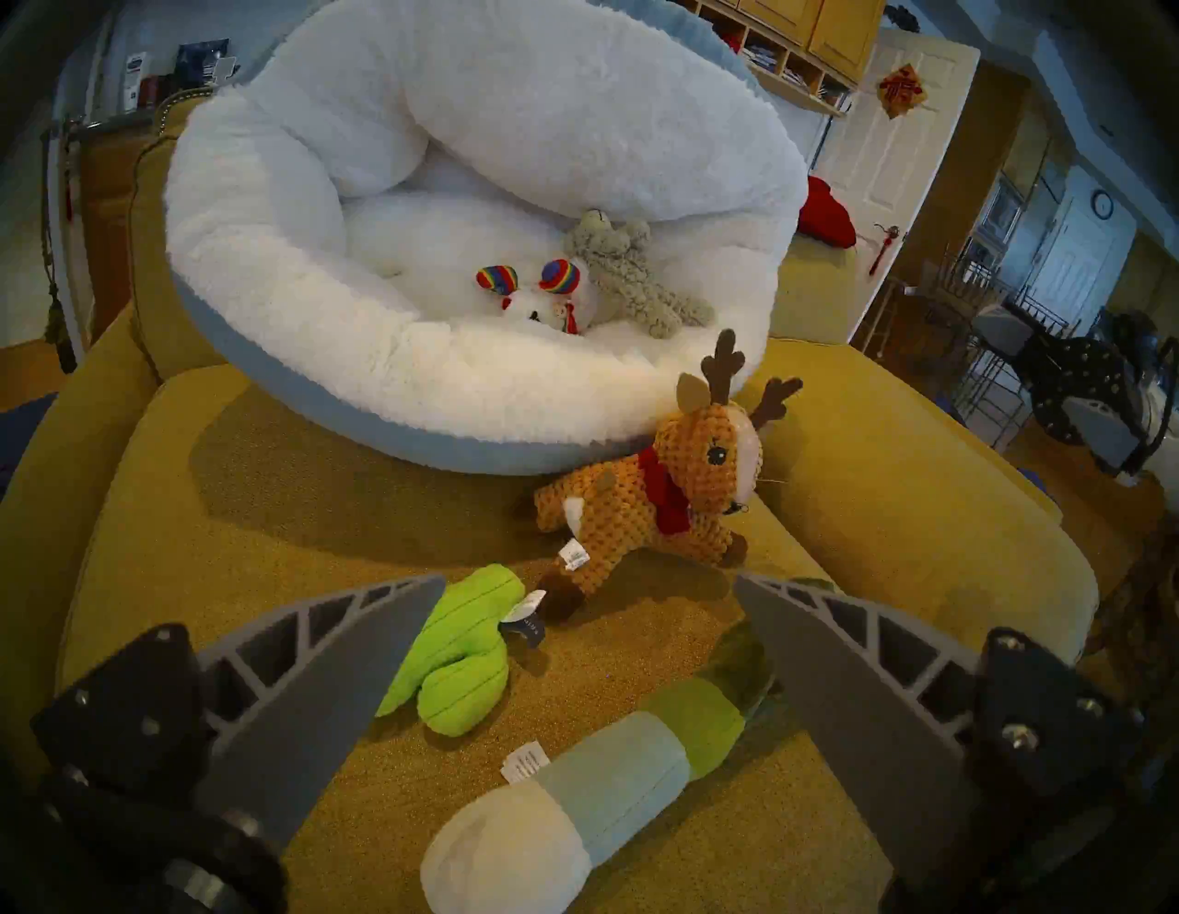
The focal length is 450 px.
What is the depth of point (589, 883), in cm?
16.3
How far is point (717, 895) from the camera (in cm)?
16.5
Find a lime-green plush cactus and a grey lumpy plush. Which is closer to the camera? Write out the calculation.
Lime-green plush cactus: at (456, 664), depth ~ 20.6 cm
Grey lumpy plush: at (611, 252), depth ~ 35.6 cm
Depths: 20.6 < 35.6
Closer: lime-green plush cactus
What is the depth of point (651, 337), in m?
0.34
